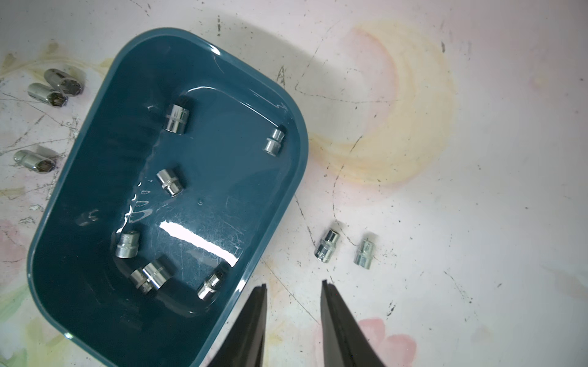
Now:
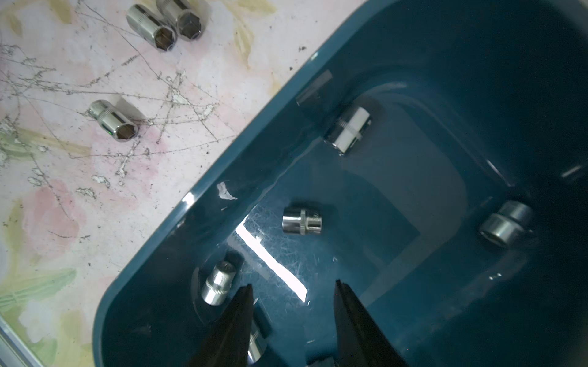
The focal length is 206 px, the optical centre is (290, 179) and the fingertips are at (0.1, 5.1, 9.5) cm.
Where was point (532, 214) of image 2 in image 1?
[281, 132]
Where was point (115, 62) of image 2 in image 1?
[30, 123]
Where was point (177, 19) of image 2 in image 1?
[59, 85]
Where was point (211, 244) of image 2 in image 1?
[118, 221]
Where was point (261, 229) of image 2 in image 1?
[149, 200]
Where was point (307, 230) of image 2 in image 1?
[169, 185]
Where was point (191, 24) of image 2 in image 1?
[74, 85]
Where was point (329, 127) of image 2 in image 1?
[166, 121]
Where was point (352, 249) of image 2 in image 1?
[208, 191]
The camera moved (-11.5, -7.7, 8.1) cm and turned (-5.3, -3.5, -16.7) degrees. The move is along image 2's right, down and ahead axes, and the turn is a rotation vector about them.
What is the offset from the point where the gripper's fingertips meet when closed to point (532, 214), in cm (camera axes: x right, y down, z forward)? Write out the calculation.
In image 1: (281, 132)
Lens distortion: small
Without the rotation = (281, 132) rotated by (5.3, 3.5, 16.7) degrees = (310, 113)
Parallax in x = 310 - 532 = -222 px
Pixels from centre = 310 - 290 = 20 px
Depth = (focal length · move right - pixels from centre · move ahead) / parallax = (206 · (-11.5) - 20 · 8.1) / (-222) = (-2369 - 162) / (-222) = -2531 / (-222) = 11.4 cm
Right of the camera = (x - centre x) · depth / focal length = (532 - 290) · 11.4 / 206 = 13.4 cm
Down from the camera = (y - centre y) · depth / focal length = (214 - 179) · 11.4 / 206 = 1.9 cm
From the fingertips = (right, down, depth) - fingertips = (13.4, 1.9, 11.4) - (0.1, 5.1, 9.5) = (13.3, -3.2, 1.9) cm
Between the fingers? no
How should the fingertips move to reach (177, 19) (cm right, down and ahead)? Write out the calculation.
In image 1: (59, 85)
Lens distortion: small
Without the rotation = (59, 85) rotated by (5.3, 3.5, 16.7) degrees = (111, 6)
Parallax in x = 111 - 177 = -66 px
Pixels from centre = 111 - 290 = -179 px
Depth = (focal length · move right - pixels from centre · move ahead) / parallax = (206 · (-11.5) - (-179) · 8.1) / (-66) = (-2369 - (-1449.9)) / (-66) = -919.1 / (-66) = 13.9 cm
Right of the camera ≈ -7.6 cm
Down from the camera ≈ -10.1 cm
From the fingertips = (right, down, depth) - fingertips = (-7.6, -10.1, 13.9) - (0.1, 5.1, 9.5) = (-7.7, -15.2, 4.4) cm
Between the fingers? no
